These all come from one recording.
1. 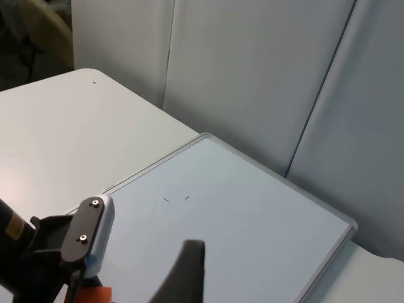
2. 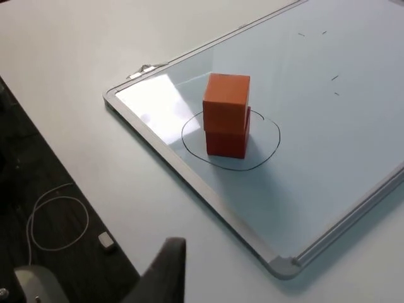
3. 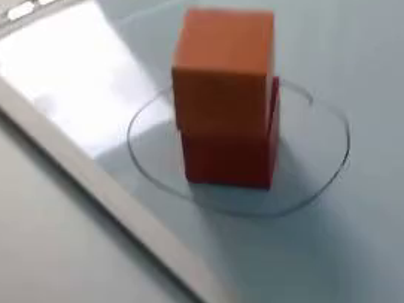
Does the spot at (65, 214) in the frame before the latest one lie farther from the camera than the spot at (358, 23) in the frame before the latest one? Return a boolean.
true
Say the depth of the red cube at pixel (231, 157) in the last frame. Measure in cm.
Relative to the camera, the red cube at pixel (231, 157) in the last frame sits at a depth of 50cm.
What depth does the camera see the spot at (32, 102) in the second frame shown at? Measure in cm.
Looking through the camera, the spot at (32, 102) in the second frame shown is about 60cm away.
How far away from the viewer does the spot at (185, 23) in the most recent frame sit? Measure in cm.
The spot at (185, 23) in the most recent frame is at a depth of 48cm.
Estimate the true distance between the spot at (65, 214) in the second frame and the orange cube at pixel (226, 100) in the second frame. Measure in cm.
The real-world distance between the spot at (65, 214) in the second frame and the orange cube at pixel (226, 100) in the second frame is approximately 121cm.
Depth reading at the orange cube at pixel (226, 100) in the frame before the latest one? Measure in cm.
The orange cube at pixel (226, 100) in the frame before the latest one lies at roughly 43cm from the camera.
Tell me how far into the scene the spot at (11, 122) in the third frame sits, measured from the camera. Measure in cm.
Seen from the camera, the spot at (11, 122) in the third frame lies at a depth of 58cm.
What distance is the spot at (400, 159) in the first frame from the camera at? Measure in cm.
The spot at (400, 159) in the first frame lies at roughly 69cm from the camera.
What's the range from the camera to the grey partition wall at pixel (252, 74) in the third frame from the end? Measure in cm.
The estimated depth of the grey partition wall at pixel (252, 74) in the third frame from the end from the camera is 83cm.
